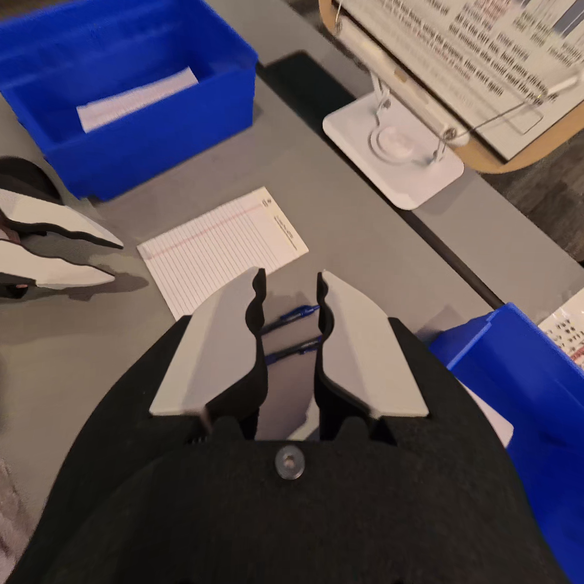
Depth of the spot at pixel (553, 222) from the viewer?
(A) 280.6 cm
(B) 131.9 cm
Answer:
B
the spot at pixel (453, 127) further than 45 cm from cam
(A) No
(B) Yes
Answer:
A
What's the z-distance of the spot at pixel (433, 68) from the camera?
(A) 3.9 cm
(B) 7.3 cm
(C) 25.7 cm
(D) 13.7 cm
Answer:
C
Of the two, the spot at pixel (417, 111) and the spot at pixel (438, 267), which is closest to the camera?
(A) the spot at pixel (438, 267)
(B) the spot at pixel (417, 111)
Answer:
B
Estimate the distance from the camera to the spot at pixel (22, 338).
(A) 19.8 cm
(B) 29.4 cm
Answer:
B
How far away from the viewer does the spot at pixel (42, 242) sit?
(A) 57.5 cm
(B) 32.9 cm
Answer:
B
